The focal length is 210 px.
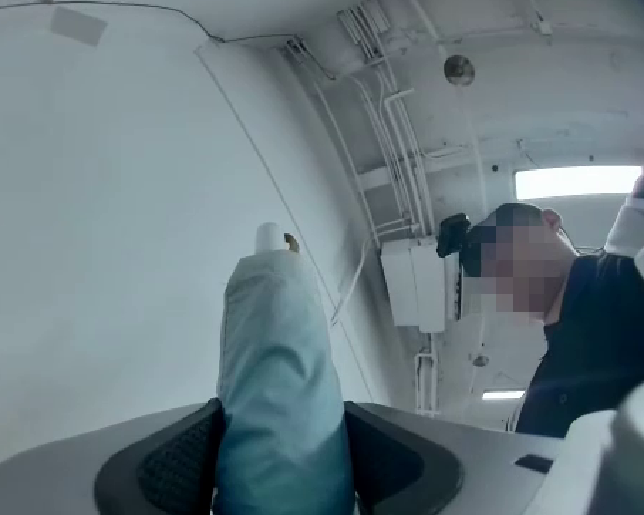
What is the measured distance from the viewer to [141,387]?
1.099ft

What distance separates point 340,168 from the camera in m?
1.679

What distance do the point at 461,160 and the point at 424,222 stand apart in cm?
55.7

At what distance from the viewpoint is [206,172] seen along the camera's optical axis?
0.668 m

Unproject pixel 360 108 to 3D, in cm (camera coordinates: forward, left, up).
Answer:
(156.1, -32.5, 114.3)

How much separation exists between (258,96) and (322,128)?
0.628 metres

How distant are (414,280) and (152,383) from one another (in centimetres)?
184.5

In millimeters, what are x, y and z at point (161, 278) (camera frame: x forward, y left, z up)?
(462, 416, -41)

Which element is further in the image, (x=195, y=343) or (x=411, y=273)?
(x=411, y=273)

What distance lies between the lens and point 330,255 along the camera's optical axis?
137.6cm

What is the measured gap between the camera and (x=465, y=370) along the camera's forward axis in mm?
2693

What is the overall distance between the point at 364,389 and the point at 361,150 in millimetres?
1938

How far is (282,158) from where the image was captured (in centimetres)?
109.8

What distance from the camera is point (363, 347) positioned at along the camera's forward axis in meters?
1.639

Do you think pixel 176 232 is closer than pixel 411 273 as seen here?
Yes

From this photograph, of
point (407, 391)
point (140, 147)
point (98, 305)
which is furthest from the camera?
point (407, 391)

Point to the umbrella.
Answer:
[280,401]

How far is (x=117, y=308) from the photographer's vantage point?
1.131 feet
